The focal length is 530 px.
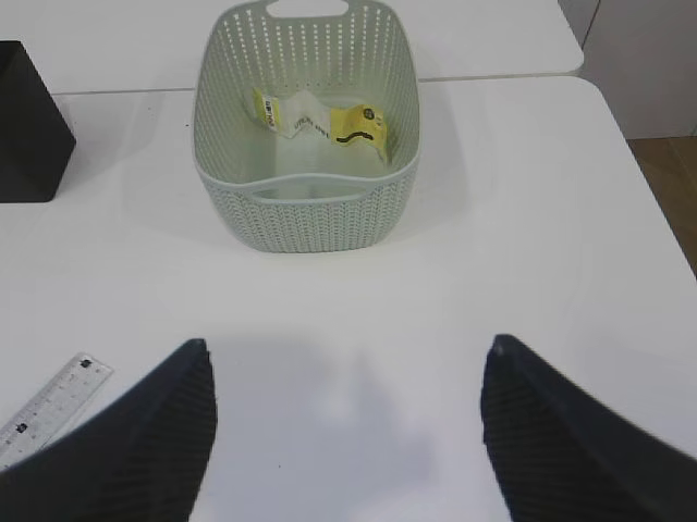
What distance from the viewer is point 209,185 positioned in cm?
33.6

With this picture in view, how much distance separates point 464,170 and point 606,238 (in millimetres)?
123

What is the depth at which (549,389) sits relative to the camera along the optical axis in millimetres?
92

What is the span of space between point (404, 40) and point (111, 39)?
0.342 m

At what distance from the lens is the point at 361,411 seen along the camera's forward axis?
1.103ft

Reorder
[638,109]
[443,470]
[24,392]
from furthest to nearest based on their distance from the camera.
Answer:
[638,109] → [24,392] → [443,470]

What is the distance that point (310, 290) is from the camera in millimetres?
390

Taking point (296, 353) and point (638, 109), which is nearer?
point (296, 353)

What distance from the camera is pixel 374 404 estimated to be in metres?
0.339

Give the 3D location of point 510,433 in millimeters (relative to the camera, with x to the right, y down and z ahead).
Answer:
(31, 37, 103)

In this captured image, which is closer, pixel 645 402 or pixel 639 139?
pixel 645 402

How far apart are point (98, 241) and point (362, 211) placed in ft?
0.705

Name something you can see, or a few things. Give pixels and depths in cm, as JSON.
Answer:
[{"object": "basket", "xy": [306, 218], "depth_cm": 35.5}]

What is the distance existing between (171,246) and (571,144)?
0.347 metres

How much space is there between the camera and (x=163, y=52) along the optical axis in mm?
562

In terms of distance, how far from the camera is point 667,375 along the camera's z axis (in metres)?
0.344

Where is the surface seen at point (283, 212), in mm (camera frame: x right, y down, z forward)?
(-44, -18, 349)

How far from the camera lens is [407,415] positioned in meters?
0.334
